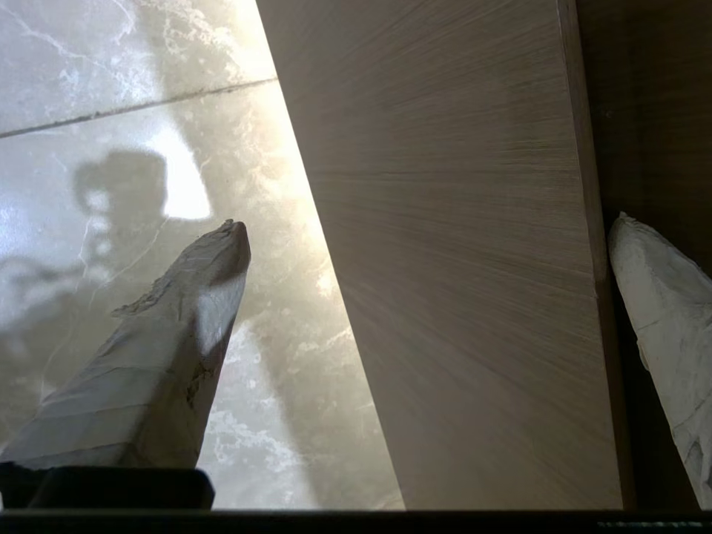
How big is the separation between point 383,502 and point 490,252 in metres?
0.651

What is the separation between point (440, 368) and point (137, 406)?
170 millimetres

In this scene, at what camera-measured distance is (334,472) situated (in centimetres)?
65.0

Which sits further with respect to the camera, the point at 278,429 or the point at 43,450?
the point at 278,429

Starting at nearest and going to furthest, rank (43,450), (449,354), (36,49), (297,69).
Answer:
(43,450) < (449,354) < (297,69) < (36,49)

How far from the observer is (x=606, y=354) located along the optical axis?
0.370 ft

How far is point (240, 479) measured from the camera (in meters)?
0.604

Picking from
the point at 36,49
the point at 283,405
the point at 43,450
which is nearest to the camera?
the point at 43,450

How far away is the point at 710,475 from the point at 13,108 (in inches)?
22.65

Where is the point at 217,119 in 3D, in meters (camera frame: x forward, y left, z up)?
(0.528, 0.147, 0.158)

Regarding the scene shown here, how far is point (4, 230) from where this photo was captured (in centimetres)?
48.2

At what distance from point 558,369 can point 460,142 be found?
72 millimetres

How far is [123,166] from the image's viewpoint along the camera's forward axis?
50.6 cm

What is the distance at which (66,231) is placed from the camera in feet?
1.637

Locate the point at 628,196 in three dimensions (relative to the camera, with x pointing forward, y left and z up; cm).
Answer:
(10.3, -6.2, 1.6)

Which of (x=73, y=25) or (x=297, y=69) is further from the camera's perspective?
(x=73, y=25)

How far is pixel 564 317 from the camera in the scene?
122 millimetres

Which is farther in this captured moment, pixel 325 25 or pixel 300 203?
pixel 300 203

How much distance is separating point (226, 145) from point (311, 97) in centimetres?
30.2

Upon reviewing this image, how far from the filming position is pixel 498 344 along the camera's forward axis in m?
0.162

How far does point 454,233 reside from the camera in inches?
6.40

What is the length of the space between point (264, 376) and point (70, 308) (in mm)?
218

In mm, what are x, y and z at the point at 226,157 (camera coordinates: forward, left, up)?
(537, 140, 120)
